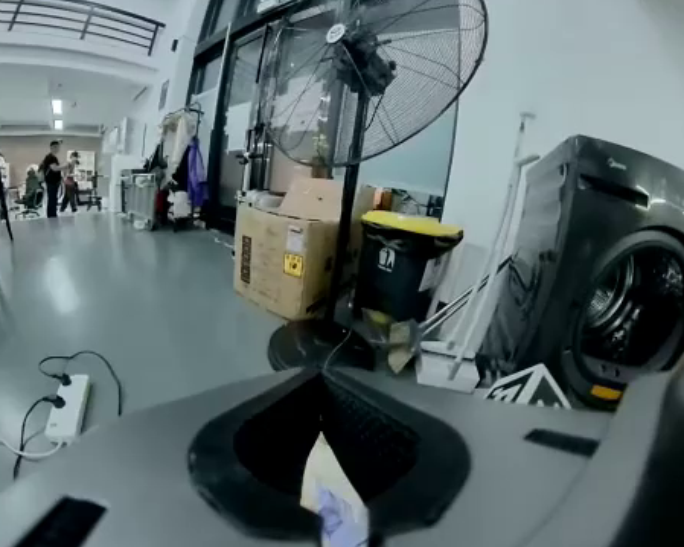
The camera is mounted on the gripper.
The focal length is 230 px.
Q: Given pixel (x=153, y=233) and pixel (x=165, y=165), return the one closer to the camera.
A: Should be pixel (x=153, y=233).
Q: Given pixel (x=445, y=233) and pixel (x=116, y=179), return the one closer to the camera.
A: Should be pixel (x=445, y=233).
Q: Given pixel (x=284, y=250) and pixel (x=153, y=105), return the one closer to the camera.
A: Should be pixel (x=284, y=250).
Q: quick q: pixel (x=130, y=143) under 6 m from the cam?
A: yes
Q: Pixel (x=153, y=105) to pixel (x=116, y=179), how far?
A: The distance is about 1.46 m.
